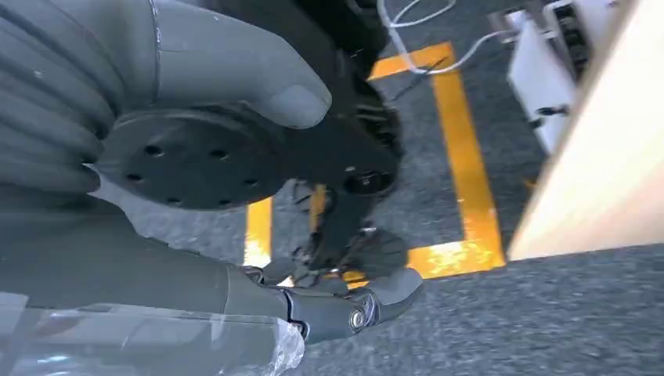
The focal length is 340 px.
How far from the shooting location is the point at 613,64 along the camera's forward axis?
216mm

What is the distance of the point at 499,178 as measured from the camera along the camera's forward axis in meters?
0.694

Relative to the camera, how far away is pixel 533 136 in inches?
28.07

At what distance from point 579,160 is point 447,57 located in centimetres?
62.7

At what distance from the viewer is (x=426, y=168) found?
0.747 metres

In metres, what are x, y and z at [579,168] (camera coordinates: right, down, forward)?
(0.245, -0.022, 0.332)

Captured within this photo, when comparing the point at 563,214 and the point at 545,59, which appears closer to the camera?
the point at 563,214

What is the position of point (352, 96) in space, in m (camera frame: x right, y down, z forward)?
(0.017, -0.079, 0.287)

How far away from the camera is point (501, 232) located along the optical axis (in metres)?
0.648

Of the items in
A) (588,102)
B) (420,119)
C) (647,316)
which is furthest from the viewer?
(420,119)

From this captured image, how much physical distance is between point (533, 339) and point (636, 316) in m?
0.157

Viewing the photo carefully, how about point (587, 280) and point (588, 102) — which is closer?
point (588, 102)

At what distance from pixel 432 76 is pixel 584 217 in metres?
0.522

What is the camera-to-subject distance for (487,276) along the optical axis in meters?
0.619

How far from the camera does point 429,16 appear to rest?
3.078ft

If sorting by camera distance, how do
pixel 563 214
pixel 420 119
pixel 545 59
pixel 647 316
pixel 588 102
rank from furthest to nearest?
pixel 420 119
pixel 545 59
pixel 647 316
pixel 563 214
pixel 588 102

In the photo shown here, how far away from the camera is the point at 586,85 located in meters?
0.246

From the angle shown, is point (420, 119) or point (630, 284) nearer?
point (630, 284)

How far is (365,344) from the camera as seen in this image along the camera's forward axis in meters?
0.624

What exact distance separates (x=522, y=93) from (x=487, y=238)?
1.117ft

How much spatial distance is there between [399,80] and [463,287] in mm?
528

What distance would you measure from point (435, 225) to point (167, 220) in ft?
2.149

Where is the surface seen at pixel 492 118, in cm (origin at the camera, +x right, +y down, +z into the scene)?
(35.8, -16.1, 75.5)
